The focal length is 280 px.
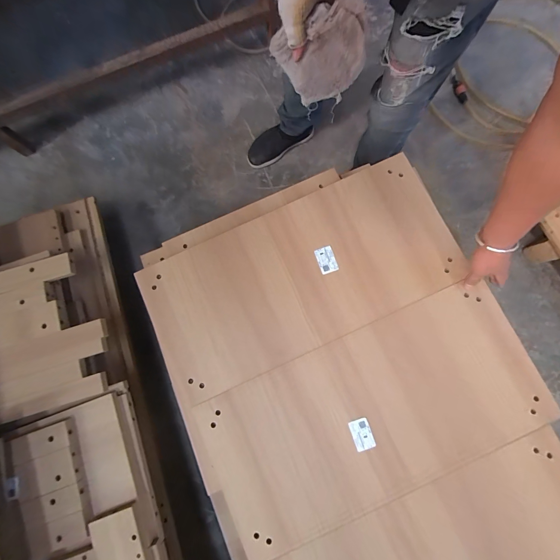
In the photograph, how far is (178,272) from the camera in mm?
653

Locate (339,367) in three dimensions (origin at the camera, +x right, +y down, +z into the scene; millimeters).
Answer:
(133, 193, 614)

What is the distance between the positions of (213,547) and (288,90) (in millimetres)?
1357

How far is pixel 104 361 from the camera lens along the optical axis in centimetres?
62.6

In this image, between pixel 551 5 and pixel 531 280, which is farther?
pixel 551 5

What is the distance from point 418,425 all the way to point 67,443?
71.1cm

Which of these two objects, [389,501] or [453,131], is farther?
[453,131]

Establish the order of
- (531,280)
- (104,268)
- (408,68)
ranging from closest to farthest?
(408,68), (104,268), (531,280)

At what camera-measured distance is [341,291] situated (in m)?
0.629

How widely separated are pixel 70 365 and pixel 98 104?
962mm

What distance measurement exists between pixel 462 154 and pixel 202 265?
0.927m

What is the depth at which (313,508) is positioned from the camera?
569 mm

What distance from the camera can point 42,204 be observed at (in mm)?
1025

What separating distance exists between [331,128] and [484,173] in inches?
21.11

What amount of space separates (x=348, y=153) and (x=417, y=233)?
0.497 metres

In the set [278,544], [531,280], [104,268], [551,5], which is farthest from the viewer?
[551,5]

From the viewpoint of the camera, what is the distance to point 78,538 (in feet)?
1.718

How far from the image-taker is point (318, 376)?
0.611 m

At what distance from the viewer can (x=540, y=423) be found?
0.561 meters

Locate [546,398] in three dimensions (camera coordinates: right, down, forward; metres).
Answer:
(0.548, 0.243, 0.564)

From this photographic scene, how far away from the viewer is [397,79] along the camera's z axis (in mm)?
527

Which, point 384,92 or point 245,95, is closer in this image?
point 384,92

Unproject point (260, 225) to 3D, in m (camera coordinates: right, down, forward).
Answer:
(-0.047, -0.129, 0.663)
